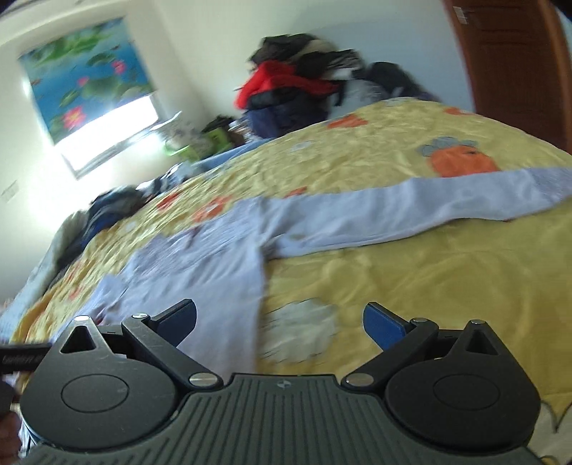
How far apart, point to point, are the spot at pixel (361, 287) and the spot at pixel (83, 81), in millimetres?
2864 mm
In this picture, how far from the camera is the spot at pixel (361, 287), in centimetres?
21.5 cm
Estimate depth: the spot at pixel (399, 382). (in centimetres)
5.2 cm
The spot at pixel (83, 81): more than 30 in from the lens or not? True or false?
true
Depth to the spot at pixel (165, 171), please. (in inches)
97.2 in
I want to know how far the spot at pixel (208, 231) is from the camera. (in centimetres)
44.6 cm
